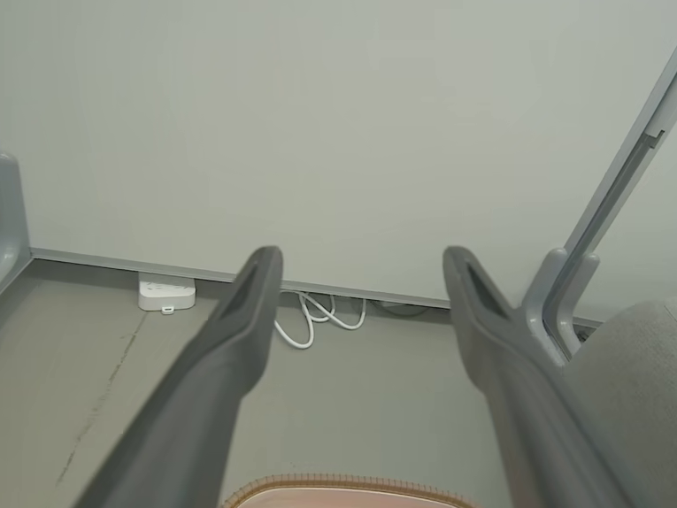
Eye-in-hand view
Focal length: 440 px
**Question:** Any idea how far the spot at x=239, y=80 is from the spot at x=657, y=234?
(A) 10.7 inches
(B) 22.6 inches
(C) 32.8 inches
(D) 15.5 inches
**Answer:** (C) 32.8 inches

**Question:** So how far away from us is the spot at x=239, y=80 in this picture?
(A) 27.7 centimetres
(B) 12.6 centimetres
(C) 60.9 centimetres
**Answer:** (C) 60.9 centimetres

